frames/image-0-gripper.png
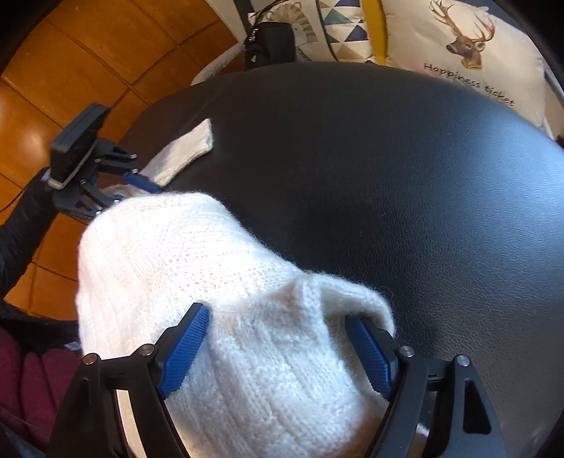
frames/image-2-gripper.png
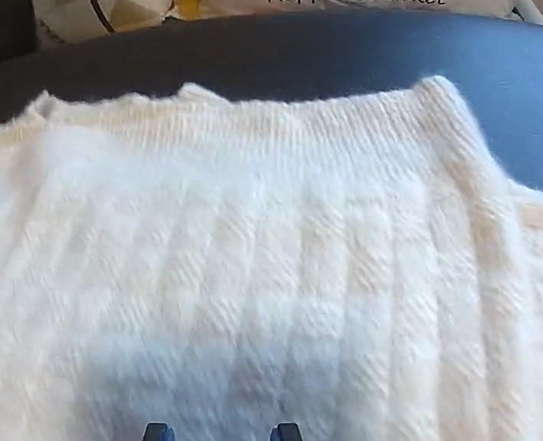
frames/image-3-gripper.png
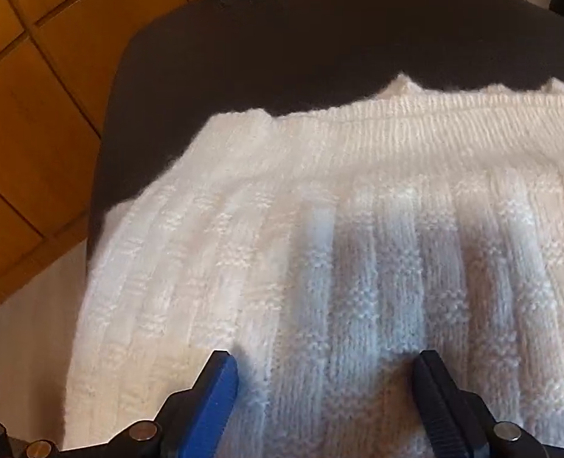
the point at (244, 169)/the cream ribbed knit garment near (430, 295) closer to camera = the cream ribbed knit garment near (430, 295)
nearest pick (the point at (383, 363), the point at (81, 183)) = the point at (383, 363)
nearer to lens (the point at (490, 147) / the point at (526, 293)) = the point at (526, 293)
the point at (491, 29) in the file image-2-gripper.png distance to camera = 305 mm
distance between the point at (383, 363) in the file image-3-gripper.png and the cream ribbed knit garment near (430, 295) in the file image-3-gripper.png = 30 mm
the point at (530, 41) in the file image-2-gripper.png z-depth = 292 mm
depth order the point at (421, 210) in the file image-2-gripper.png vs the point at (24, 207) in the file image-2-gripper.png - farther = the point at (24, 207) in the file image-2-gripper.png
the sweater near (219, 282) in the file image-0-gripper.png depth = 126 mm
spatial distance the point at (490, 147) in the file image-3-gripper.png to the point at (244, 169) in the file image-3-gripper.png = 130 mm
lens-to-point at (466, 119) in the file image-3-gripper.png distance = 181 mm
